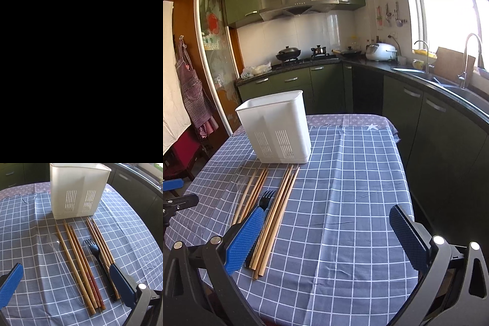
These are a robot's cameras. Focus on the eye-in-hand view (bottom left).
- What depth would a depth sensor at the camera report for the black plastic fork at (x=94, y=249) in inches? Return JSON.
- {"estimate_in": 10.1}
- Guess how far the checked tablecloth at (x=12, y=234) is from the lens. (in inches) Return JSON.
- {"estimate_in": 9.2}
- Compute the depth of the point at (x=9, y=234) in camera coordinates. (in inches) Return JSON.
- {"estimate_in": 9.1}
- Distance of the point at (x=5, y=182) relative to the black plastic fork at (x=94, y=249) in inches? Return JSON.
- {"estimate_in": 68.8}
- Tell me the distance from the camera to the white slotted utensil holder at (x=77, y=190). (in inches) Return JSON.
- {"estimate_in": 8.8}
